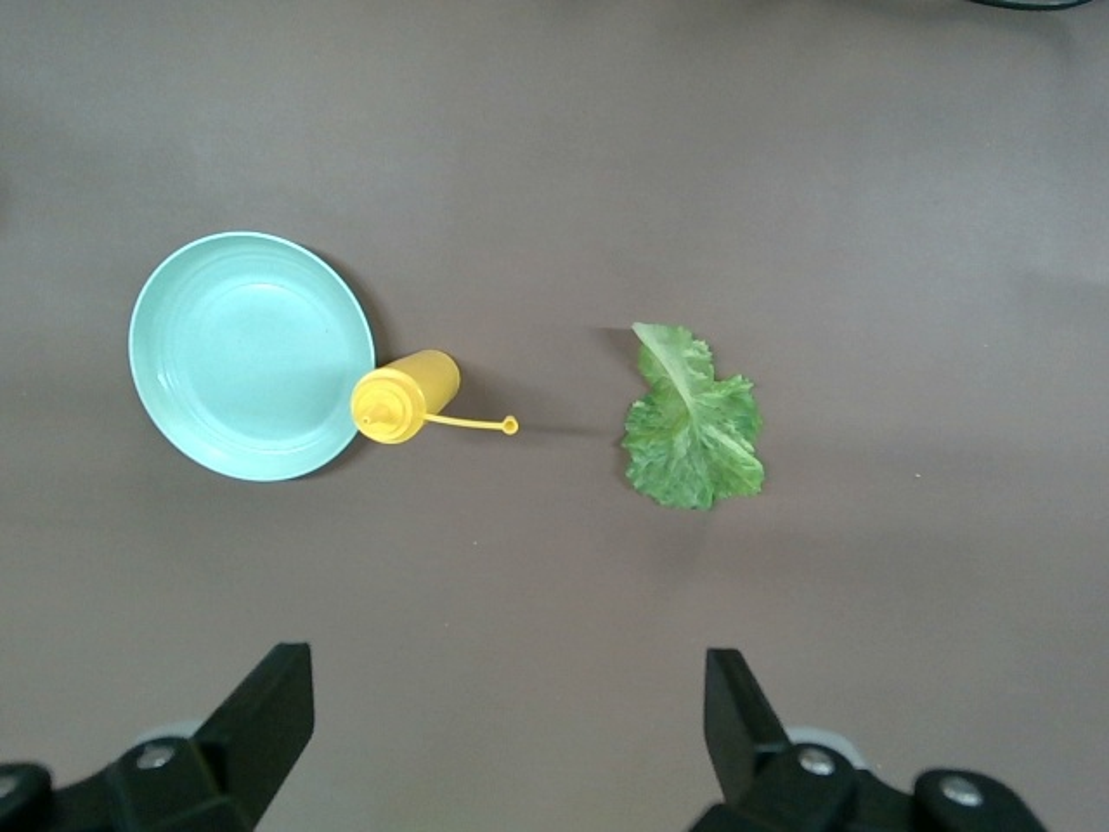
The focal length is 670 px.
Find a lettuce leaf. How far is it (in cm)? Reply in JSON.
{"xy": [693, 425], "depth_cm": 53.6}
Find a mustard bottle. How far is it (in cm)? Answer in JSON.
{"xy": [404, 399], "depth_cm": 41.0}
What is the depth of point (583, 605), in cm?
59.1
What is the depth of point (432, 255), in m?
0.53
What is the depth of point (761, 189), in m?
0.52
